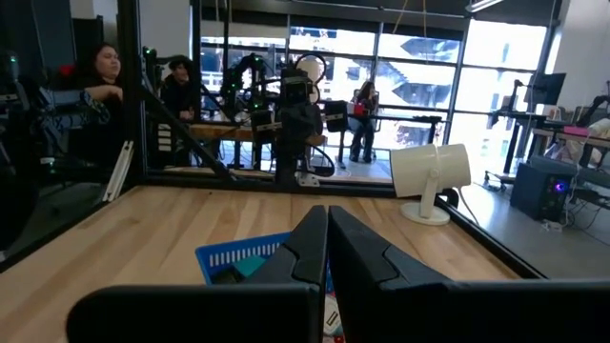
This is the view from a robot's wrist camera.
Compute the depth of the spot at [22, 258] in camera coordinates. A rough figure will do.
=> 0.4 m.
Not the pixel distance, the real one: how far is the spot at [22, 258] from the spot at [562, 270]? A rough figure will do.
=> 2.8 m.
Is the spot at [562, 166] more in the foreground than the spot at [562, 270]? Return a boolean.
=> False
